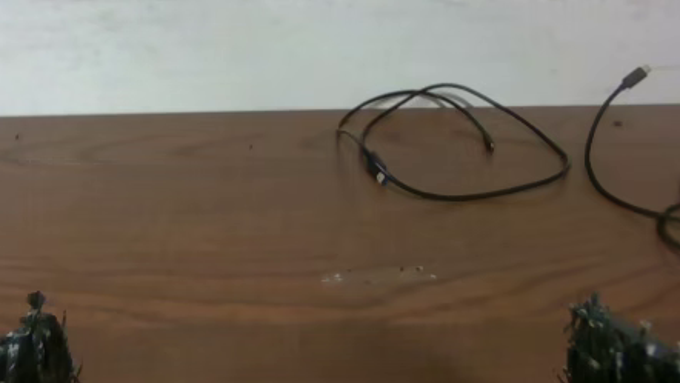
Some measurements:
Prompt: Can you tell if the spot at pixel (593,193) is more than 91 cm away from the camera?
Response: No.

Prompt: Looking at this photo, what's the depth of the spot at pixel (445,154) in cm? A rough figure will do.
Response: About 52 cm.

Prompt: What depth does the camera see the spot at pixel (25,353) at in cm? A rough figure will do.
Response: About 8 cm.

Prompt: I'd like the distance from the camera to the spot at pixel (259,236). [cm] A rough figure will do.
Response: About 40 cm.

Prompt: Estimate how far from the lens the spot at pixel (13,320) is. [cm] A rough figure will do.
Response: About 32 cm.

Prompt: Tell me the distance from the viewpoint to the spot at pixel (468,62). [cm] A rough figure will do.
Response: About 59 cm.

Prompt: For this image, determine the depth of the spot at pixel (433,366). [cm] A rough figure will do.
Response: About 30 cm.

